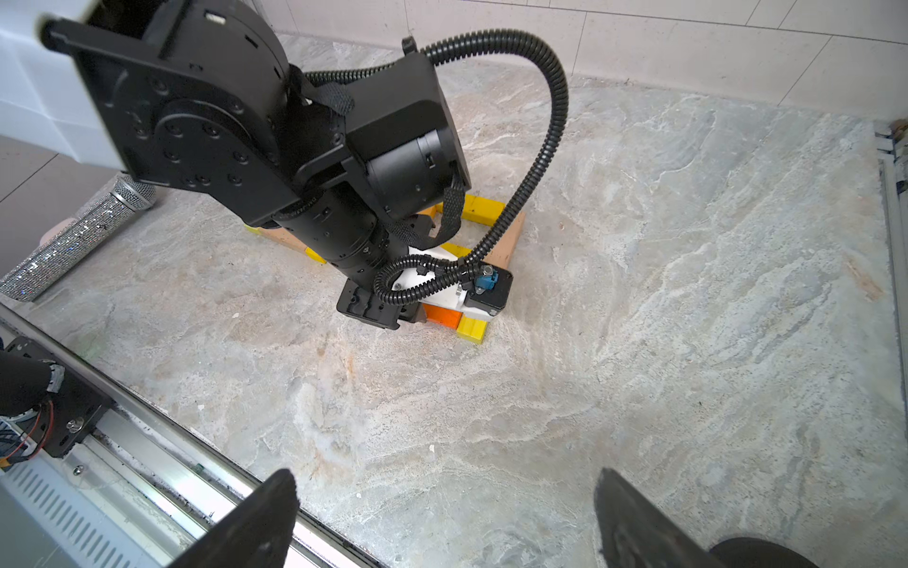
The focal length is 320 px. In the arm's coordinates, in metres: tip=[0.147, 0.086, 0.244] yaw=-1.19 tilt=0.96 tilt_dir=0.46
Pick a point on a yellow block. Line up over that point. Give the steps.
Yellow block: pixel (471, 328)
Where the gripper would land: (469, 486)
Offset right in the picture ≈ 0.007 m
Offset up in the picture ≈ 0.145 m
Picture right, in the arm's axes = (cos(yaw), sin(yaw)) = (cos(-1.19), sin(-1.19)) = (0.372, -0.928)
Picture up, in the arm's axes = (-sin(yaw), cos(yaw)) = (0.928, 0.372)
Move = offset right × picture right + offset up × picture up = 0.007 × (0.372, -0.928) + 0.145 × (0.928, 0.372) = (0.137, 0.047) m
Goal = tip + move = (0.147, 0.086) + (0.137, 0.047) = (0.284, 0.133) m
Distance to move = √(0.137² + 0.047²) = 0.145 m
Lined up before moving (within 0.02 m)? 0.145 ≥ 0.02, so no
